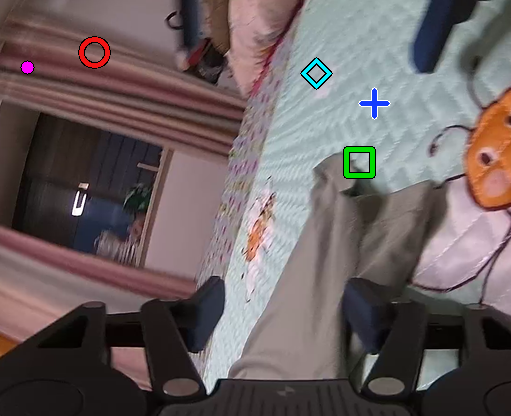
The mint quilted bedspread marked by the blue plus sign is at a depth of 0.209 meters.
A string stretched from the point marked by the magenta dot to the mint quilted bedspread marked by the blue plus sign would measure 2.642 meters.
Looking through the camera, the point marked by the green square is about 0.207 meters away.
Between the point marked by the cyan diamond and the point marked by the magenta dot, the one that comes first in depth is the point marked by the cyan diamond.
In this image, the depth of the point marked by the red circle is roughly 1.999 meters.
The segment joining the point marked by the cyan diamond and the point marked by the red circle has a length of 2.169 meters.
